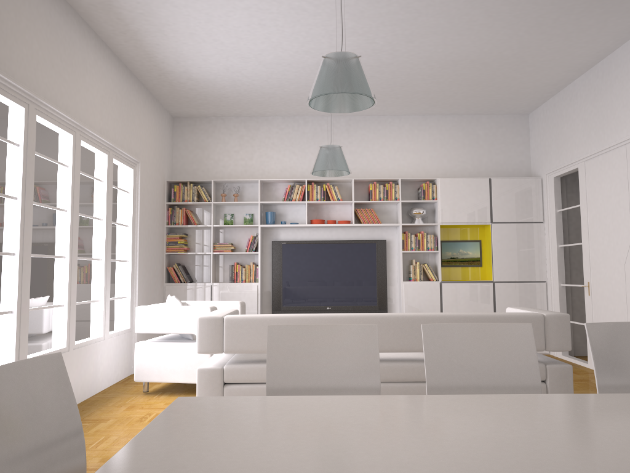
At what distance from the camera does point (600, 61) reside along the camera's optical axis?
6155 millimetres

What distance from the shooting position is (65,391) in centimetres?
154

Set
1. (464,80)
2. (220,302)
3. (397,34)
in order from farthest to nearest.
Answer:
(464,80)
(220,302)
(397,34)

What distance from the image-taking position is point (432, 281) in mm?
7648

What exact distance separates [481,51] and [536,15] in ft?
2.80

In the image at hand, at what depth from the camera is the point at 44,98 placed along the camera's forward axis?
4307 millimetres

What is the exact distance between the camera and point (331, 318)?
150 inches

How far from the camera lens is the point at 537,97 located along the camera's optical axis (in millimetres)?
7424

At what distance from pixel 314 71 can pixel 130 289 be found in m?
3.31

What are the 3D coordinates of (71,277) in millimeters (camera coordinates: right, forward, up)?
(-2129, 4760, -457)

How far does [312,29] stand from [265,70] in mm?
1196

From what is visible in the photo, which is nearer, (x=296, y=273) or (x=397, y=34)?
(x=397, y=34)

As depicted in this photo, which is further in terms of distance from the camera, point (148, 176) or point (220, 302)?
point (148, 176)

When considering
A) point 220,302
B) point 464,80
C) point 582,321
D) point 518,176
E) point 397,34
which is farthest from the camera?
point 518,176

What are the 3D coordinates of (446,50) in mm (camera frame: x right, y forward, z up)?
(1411, 5831, 1861)

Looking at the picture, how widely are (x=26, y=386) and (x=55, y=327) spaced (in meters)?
3.49

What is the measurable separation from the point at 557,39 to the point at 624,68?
0.80 m

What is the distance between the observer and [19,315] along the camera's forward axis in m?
3.93

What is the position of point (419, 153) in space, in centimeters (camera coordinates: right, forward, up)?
(157, 818, 108)

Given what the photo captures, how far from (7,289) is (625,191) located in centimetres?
577

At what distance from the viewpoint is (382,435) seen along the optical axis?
4.72 feet

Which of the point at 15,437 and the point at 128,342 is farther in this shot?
the point at 128,342

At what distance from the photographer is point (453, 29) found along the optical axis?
209 inches
